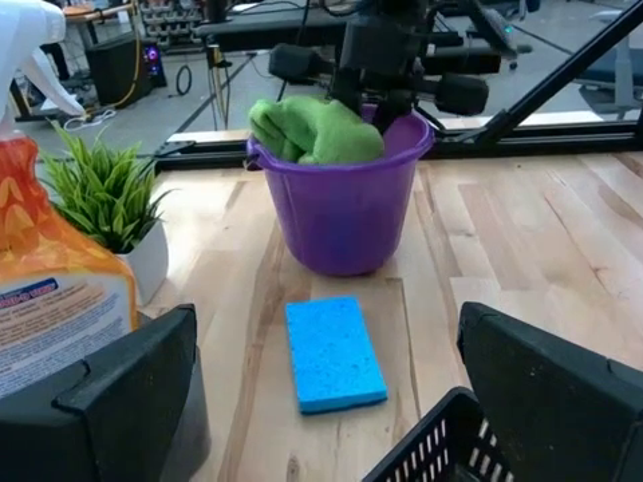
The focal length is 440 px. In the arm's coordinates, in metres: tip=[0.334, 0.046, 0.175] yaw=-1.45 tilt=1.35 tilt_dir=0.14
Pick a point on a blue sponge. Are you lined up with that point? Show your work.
Blue sponge: at (335, 351)
Where the gripper would land if it went straight down: below the picture
Error right in the picture ≈ 0.005 m
Error up in the picture ≈ 0.154 m
Picture right, in the arm's axes = (cos(yaw), sin(yaw)) = (cos(-1.45), sin(-1.45)) = (0.121, -0.993)
Picture up, in the arm's axes = (-sin(yaw), cos(yaw)) = (0.993, 0.121)
Move = error right × picture right + error up × picture up = 0.005 × (0.121, -0.993) + 0.154 × (0.993, 0.121) = (0.154, 0.014) m
Goal = tip + move = (0.334, 0.046) + (0.154, 0.014) = (0.488, 0.060) m
Distance to move = √(0.154² + 0.014²) = 0.155 m
Lined up (within 0.02 m)? 0.155 ≥ 0.02, so no
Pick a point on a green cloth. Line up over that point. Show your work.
Green cloth: at (314, 127)
Where the gripper would land if it went straight down: below the picture
Error right in the picture ≈ 0.006 m
Error up in the picture ≈ 0.279 m
Picture right, in the arm's axes = (cos(yaw), sin(yaw)) = (cos(-1.45), sin(-1.45)) = (0.121, -0.993)
Picture up, in the arm's axes = (-sin(yaw), cos(yaw)) = (0.993, 0.121)
Move = error right × picture right + error up × picture up = 0.006 × (0.121, -0.993) + 0.279 × (0.993, 0.121) = (0.278, 0.028) m
Goal = tip + move = (0.334, 0.046) + (0.278, 0.028) = (0.612, 0.074) m
Distance to move = √(0.278² + 0.028²) = 0.279 m
Lined up before moving (within 0.02 m)? 0.279 ≥ 0.02, so no
